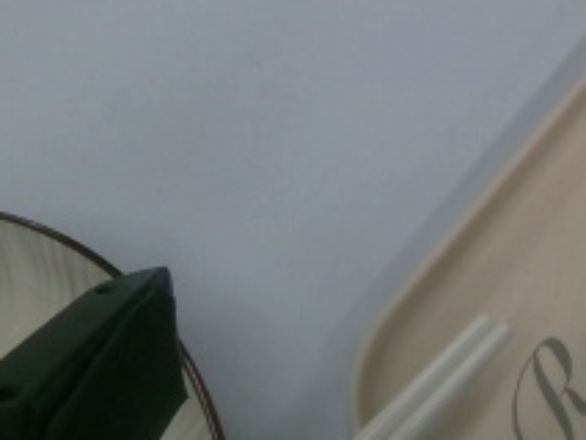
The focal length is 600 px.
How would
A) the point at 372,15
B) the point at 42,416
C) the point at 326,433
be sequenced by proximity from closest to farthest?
the point at 42,416 < the point at 326,433 < the point at 372,15

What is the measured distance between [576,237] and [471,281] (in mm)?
33

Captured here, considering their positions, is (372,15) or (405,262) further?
(372,15)

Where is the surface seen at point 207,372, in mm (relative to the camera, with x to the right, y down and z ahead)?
(-23, 43, 169)

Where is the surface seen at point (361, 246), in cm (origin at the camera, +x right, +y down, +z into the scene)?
(2.1, 0.8, 17.6)

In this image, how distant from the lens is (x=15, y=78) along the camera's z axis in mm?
222

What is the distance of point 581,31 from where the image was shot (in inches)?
7.61

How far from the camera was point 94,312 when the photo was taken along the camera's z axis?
8.3 cm

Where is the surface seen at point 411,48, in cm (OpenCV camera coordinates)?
(4.0, -5.8, 20.2)

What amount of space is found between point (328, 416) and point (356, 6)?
13.9cm

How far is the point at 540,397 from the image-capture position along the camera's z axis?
5.72 inches

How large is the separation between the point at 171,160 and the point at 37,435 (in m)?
0.14

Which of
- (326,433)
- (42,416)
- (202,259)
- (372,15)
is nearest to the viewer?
(42,416)

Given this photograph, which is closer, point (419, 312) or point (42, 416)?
point (42, 416)

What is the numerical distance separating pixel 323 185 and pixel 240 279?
0.04 meters

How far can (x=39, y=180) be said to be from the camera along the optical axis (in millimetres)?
204

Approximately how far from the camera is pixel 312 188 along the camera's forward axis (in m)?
0.19

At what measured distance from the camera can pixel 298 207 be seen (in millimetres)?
185

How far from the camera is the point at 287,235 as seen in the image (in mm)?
182

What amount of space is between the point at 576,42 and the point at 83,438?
0.622ft

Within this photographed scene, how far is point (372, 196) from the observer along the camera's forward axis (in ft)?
0.60

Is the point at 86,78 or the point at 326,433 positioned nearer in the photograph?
the point at 326,433

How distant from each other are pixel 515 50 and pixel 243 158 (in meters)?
0.10
